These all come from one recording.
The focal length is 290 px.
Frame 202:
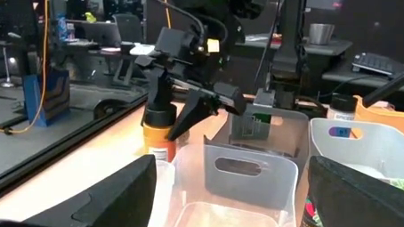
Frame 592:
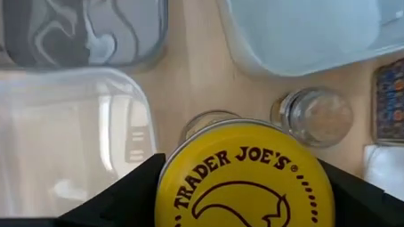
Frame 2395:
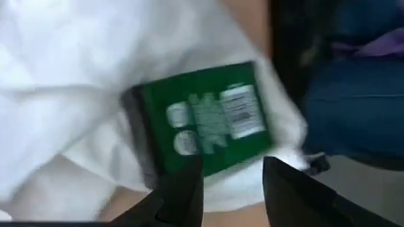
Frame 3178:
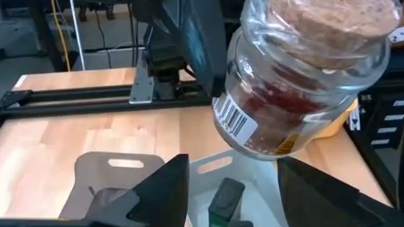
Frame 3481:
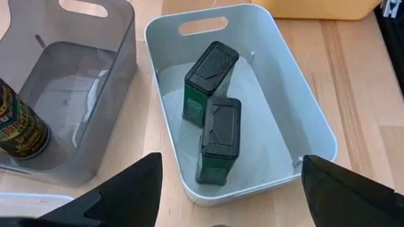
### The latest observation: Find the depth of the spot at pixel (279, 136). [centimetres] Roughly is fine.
The spot at pixel (279, 136) sits about 33cm away.

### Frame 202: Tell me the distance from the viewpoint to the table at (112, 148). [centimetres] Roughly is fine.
Around 52cm.

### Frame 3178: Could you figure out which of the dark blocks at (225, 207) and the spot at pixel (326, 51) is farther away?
It would be the dark blocks at (225, 207).

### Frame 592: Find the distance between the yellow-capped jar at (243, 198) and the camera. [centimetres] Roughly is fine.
I'd estimate 7cm.

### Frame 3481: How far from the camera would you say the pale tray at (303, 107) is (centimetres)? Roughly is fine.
Its depth is about 28cm.

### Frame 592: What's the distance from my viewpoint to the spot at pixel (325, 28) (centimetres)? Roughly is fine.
23cm from the camera.

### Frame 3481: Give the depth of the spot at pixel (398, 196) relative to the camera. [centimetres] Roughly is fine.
The depth is 7cm.

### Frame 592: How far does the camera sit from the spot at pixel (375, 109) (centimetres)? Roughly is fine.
That's 23cm.

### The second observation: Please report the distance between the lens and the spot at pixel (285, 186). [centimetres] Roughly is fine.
I'd estimate 7cm.

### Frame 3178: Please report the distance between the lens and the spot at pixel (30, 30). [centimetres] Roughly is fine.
It's about 297cm away.

